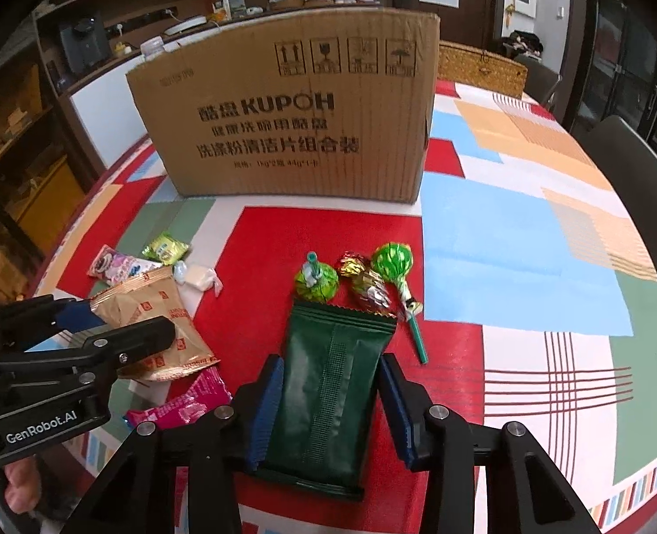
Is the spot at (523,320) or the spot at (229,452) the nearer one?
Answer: the spot at (229,452)
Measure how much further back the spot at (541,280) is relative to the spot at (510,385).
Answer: 0.039 meters
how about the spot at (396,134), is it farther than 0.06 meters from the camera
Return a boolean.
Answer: true
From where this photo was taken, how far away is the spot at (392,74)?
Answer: 0.126 meters
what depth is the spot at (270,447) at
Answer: 0.097 meters
